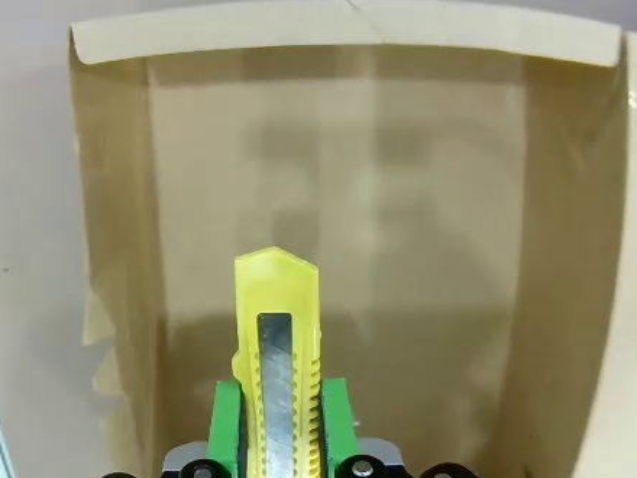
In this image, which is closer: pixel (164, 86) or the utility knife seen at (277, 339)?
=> utility knife seen at (277, 339)
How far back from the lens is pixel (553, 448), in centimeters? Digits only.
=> 20.8
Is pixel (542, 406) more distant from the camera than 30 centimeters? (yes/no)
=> No.
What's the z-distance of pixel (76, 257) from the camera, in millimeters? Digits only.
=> 243
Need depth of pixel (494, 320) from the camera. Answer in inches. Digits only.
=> 10.2
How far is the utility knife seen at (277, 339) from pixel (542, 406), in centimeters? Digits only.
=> 16.1
